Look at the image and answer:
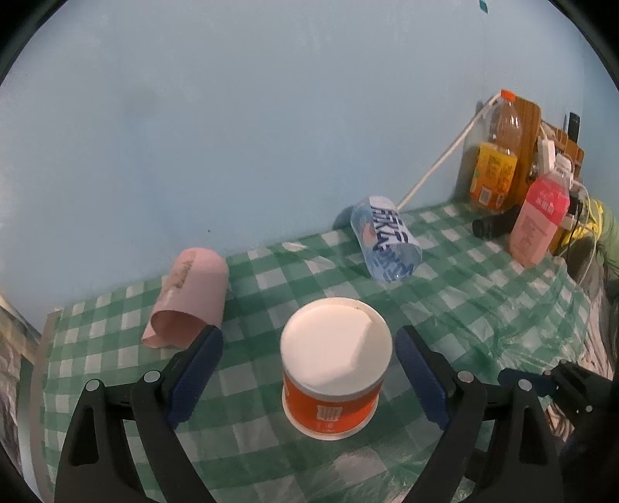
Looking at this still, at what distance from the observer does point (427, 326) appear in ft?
0.78

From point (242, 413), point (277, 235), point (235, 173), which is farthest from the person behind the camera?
point (277, 235)

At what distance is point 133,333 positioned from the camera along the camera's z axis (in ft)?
0.78

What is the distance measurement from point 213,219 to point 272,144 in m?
0.13

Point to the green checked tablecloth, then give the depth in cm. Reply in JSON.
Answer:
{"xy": [484, 310], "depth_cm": 23.9}

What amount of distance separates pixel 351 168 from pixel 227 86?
0.668 feet

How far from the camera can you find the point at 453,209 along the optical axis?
41.5 centimetres

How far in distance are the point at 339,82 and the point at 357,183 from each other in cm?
15.4

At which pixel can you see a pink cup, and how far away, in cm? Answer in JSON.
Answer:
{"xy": [190, 298], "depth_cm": 19.6}

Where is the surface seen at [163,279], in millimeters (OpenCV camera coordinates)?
(-219, 28, 310)

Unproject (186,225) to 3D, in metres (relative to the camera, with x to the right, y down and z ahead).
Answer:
(-0.165, -0.048, 0.290)

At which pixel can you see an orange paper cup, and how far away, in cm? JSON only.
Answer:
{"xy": [333, 387], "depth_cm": 10.2}

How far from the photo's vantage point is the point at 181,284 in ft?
0.67

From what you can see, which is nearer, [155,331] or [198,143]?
[155,331]

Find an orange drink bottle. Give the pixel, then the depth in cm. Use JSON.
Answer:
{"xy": [495, 155], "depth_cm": 30.2}

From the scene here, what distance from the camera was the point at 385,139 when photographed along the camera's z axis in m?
0.31

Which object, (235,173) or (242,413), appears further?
(235,173)

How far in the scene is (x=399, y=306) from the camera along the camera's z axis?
26.0 centimetres

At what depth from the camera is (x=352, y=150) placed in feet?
1.00

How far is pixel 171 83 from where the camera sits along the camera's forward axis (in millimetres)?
173

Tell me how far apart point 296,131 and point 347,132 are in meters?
0.07
